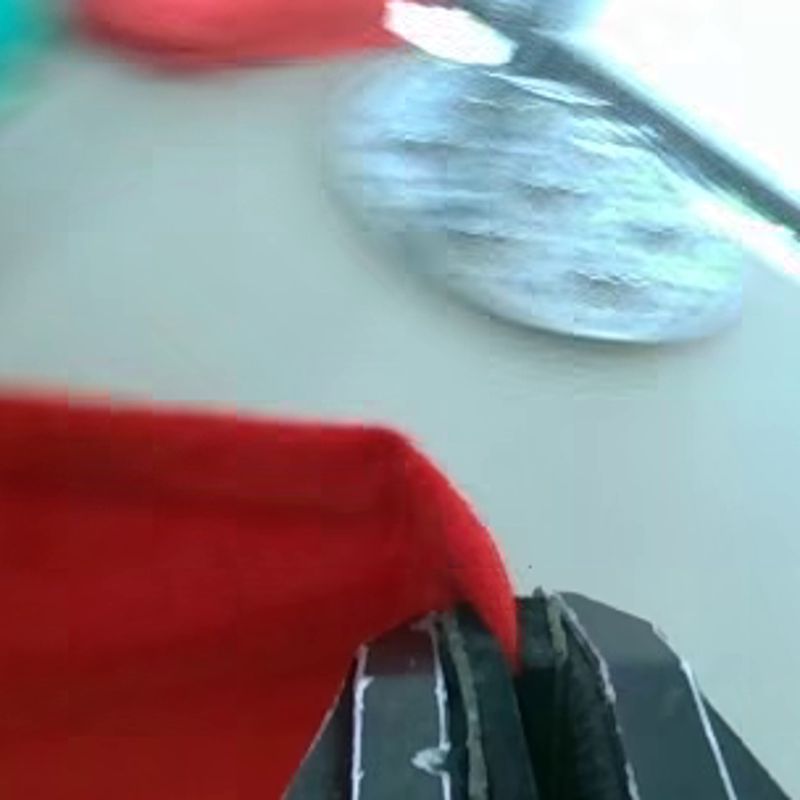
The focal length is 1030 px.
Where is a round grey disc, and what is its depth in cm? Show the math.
Location: (514, 190)
Edge pixels: (334, 151), (740, 253)
Size in the image = sqrt((740 - 334)^2 + (253 - 151)^2) = 419 px
Actual size ≈ 21.8 cm
Distance = focal length * actual size / size in the image = 1030 * 21.8 / 419 = 53.6 cm
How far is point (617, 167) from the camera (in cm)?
55.0
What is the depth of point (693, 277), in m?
0.510
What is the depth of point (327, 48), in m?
0.528
